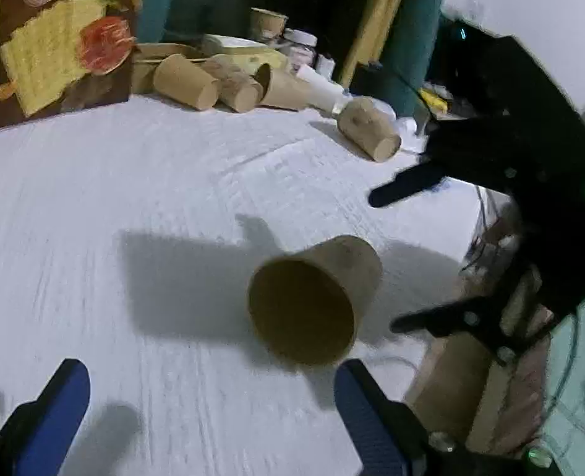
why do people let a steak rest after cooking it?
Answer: resting helps the meat hold onto its juices when you slice it.
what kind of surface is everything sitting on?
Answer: it's a smooth white tabletop.
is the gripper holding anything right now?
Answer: no, its fingers look open and aren't gripping anything.
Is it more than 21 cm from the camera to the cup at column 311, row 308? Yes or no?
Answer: Yes.
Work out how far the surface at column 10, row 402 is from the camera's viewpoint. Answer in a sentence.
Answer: The surface at column 10, row 402 sits about 14.4 cm away.
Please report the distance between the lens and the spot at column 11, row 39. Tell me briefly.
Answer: 29.2 cm.
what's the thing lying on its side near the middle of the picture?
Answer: a tan paper cup
